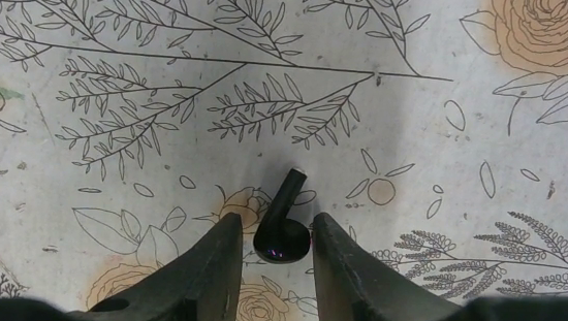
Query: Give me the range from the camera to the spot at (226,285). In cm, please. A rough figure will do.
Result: 11 centimetres
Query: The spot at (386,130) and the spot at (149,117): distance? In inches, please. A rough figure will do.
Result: 3 inches
